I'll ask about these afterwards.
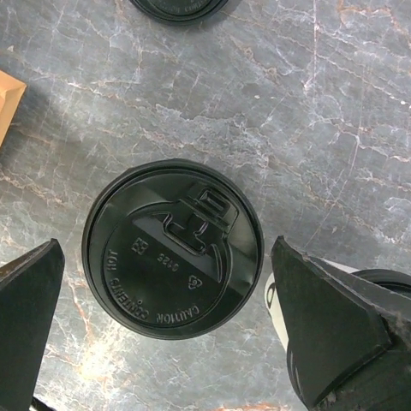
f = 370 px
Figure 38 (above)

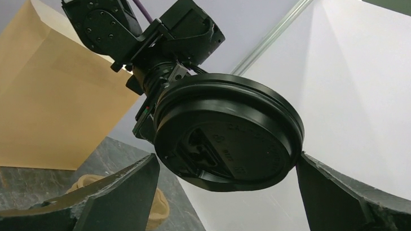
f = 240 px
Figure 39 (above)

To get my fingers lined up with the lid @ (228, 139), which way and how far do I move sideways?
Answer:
Right 0.1 cm
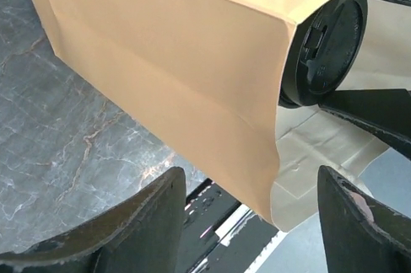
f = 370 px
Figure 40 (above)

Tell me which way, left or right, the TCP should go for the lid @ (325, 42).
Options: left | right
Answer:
right
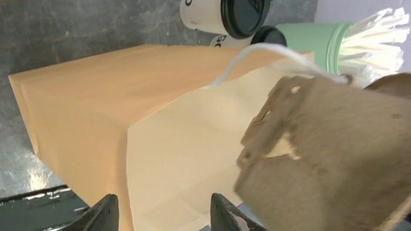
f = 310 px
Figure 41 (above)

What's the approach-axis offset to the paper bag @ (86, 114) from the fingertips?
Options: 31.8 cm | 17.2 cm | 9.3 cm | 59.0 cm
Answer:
9.3 cm
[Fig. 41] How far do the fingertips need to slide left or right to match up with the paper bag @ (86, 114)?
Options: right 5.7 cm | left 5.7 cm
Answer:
left 5.7 cm
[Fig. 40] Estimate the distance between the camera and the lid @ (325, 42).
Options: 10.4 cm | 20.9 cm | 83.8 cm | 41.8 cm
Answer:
20.9 cm
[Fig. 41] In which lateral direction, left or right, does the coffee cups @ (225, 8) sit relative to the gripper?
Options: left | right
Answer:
right
